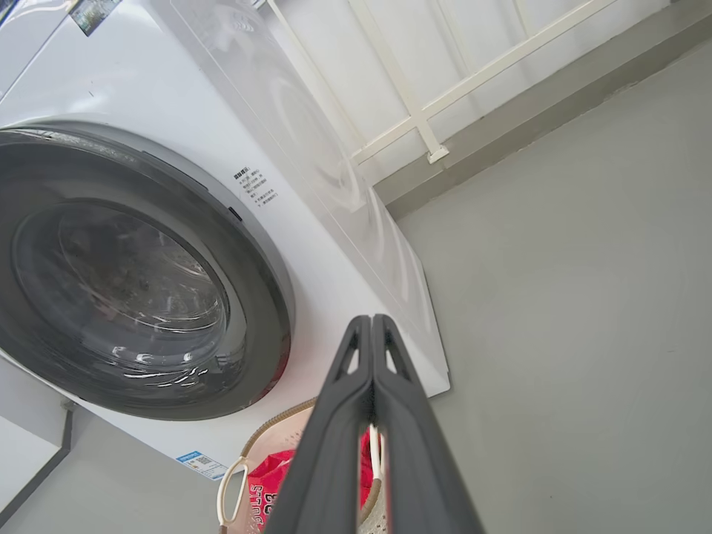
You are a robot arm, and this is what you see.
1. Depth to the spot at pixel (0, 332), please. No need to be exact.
55 cm.
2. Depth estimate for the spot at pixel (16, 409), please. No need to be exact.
162 cm.
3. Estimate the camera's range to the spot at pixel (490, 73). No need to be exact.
125 cm.
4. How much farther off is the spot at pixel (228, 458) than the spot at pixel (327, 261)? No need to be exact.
27 cm.
